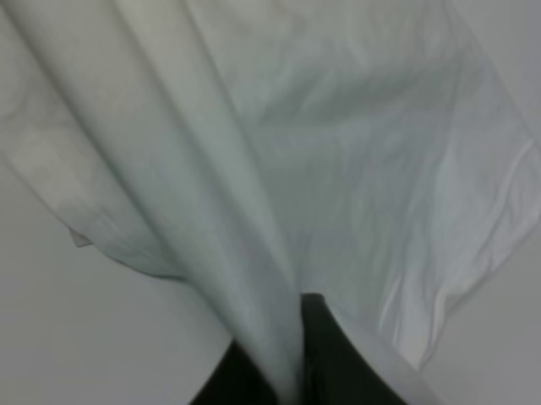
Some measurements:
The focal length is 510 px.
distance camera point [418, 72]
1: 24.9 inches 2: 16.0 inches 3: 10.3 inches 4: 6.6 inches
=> 3: 10.3 inches
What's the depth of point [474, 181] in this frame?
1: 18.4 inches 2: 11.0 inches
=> 2: 11.0 inches
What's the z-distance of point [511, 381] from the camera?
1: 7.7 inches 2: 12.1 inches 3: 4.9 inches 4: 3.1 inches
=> 2: 12.1 inches
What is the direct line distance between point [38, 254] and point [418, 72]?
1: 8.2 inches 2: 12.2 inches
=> 1: 8.2 inches
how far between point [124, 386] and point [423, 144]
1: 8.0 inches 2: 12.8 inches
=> 1: 8.0 inches
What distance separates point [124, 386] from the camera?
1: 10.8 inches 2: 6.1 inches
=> 1: 10.8 inches
